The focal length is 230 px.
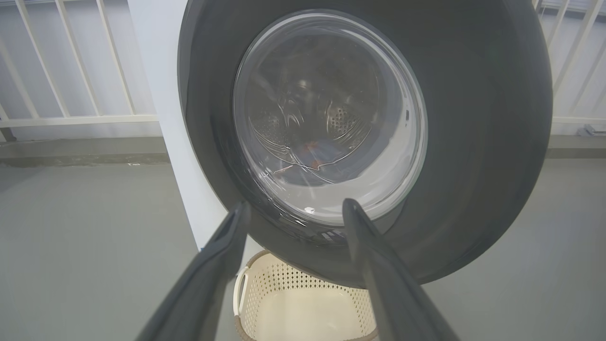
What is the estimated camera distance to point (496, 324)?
51.9 cm

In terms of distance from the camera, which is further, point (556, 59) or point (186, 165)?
point (556, 59)

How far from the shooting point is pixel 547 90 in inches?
6.99

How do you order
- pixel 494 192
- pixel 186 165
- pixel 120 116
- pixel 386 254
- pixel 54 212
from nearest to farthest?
pixel 386 254
pixel 494 192
pixel 186 165
pixel 54 212
pixel 120 116

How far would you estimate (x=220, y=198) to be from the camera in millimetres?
469

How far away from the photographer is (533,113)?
18.8 centimetres

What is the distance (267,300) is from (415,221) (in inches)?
17.88

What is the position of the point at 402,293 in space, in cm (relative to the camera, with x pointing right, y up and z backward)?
(2.7, -3.5, -6.3)

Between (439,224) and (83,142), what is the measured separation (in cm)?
164.9

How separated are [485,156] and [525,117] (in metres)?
0.047

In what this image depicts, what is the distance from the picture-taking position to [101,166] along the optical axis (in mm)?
1136

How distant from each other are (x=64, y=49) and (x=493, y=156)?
150.6 cm

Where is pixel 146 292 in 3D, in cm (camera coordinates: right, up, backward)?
(-41.1, -33.1, -58.9)

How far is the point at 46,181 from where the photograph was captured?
1013 millimetres

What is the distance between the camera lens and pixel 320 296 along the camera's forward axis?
594 mm

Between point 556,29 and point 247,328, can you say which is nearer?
point 247,328

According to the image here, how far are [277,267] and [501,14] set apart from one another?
1.937ft

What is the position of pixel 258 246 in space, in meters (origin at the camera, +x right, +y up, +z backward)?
(-0.111, -0.199, -0.570)

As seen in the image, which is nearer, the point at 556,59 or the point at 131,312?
the point at 131,312

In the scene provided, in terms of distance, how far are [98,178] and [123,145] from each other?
20.9cm

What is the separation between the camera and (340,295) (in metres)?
0.594

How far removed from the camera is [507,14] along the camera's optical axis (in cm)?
17.5

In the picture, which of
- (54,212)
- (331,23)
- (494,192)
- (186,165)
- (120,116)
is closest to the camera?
(494,192)
